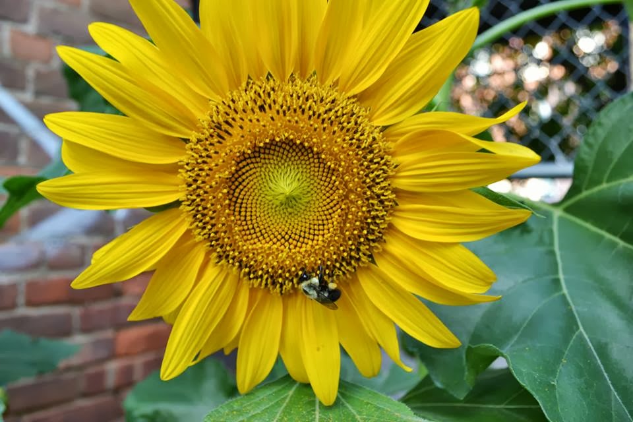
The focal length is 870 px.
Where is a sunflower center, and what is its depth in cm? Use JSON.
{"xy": [287, 182], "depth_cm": 30.3}
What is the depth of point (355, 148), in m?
0.286
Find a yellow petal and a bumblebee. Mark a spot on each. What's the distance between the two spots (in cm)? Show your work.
Yellow petal: pixel (111, 190), depth ~ 27.5 cm
Bumblebee: pixel (320, 289), depth ~ 28.3 cm
Gap across the image ~ 7.3 cm
Depth gap = 28.3 - 27.5 = 0.8 cm
Distance = sqrt(gap across the image**2 + depth gap**2) = sqrt(7.3**2 + 0.8**2) = 7.3 cm
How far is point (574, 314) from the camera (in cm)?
30.0
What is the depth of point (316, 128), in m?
0.291
